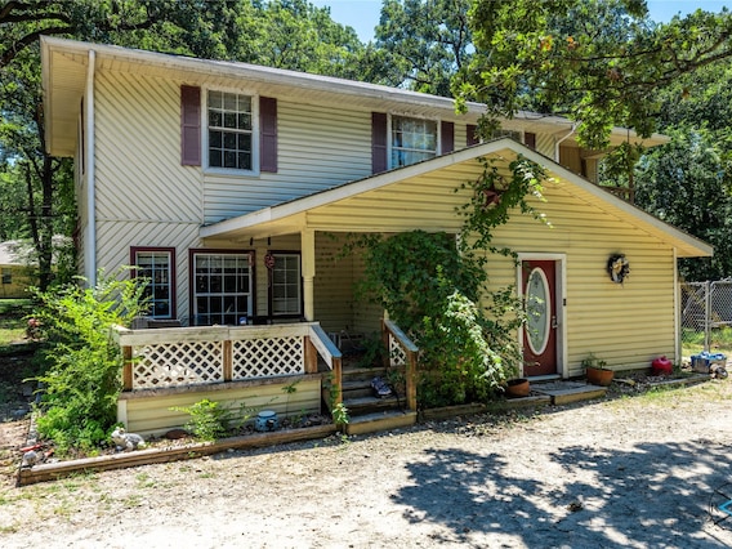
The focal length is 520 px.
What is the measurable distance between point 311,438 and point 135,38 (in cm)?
1530

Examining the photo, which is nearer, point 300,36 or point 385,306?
point 385,306

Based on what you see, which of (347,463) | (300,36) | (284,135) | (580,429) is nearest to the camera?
(347,463)

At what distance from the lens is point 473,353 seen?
710cm

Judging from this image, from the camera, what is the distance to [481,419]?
7439mm

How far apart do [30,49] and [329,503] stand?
18675mm

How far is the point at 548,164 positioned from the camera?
886 cm

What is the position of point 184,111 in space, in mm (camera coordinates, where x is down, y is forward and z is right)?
(-2839, 9233, -3146)

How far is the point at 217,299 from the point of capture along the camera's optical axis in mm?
9655

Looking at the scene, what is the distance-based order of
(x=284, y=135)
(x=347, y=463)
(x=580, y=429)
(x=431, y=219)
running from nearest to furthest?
(x=347, y=463)
(x=580, y=429)
(x=431, y=219)
(x=284, y=135)

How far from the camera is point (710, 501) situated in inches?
177

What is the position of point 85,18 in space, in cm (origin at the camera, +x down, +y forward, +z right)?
(-644, 1343, -704)

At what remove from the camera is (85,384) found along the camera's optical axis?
662cm

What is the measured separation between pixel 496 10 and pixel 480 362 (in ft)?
17.5

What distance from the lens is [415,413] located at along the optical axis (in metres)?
7.22

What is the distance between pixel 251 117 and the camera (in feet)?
32.0

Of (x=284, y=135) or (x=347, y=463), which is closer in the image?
(x=347, y=463)

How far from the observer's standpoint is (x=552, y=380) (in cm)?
949

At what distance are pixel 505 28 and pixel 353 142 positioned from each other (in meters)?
3.72

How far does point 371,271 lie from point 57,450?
177 inches

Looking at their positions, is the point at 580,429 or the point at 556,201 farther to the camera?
the point at 556,201

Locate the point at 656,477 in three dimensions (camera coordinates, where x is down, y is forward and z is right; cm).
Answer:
(203, 513, 290)

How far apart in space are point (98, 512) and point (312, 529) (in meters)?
1.89
